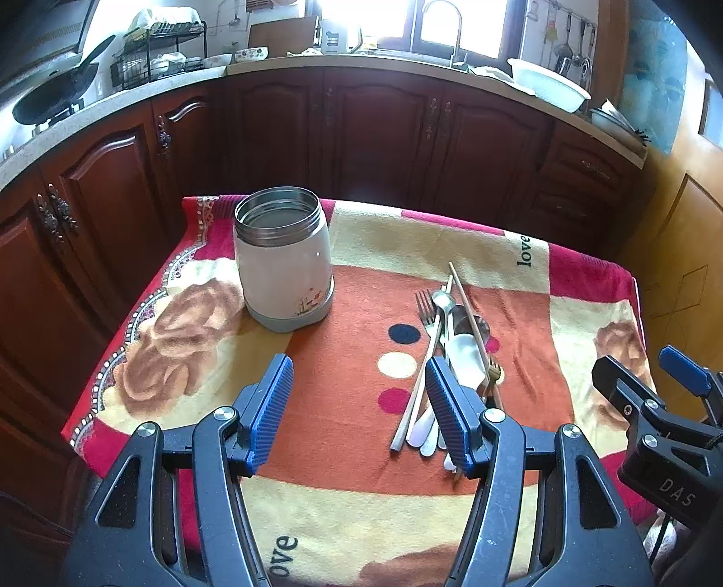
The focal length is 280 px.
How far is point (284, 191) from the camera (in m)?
0.257
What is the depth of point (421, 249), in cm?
37.1
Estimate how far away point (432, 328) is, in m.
0.315
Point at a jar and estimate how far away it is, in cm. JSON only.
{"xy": [282, 249], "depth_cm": 22.8}
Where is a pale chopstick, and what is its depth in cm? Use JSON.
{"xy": [410, 414], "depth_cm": 24.4}
